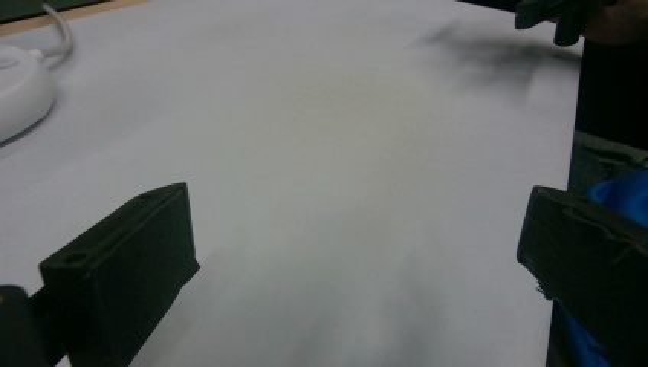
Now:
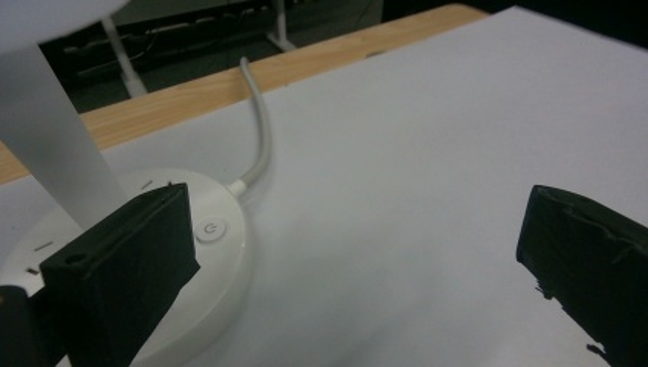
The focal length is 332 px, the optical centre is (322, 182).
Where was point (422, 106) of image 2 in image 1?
[207, 19]
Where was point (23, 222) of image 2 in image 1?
out of view
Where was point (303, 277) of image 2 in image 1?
[100, 101]
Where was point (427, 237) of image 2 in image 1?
[197, 74]
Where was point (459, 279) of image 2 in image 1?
[216, 87]
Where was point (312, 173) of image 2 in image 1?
[111, 57]
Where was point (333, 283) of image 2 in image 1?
[124, 100]
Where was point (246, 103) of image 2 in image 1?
[50, 27]
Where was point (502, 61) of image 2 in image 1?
out of view
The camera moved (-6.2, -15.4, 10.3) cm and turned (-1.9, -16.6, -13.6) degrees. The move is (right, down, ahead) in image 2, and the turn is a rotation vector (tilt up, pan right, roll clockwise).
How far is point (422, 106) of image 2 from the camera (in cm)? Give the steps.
In image 1: (207, 19)
Lens distortion: small
Without the rotation = (207, 19) rotated by (1.9, 16.6, 13.6) degrees = (347, 1)
Shift in y = 1 - 106 = -105 px
Pixels from centre = 1 - 182 = -181 px
Depth = (focal length · move down - pixels from centre · move ahead) / shift = (332 · (-15.4) - (-181) · 10.3) / (-105) = (-5112.8 - (-1864.3)) / (-105) = -3248.5 / (-105) = 30.9 cm
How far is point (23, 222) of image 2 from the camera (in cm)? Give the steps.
In image 1: out of view, so can't triangulate
Depth ≈ 20.6 cm
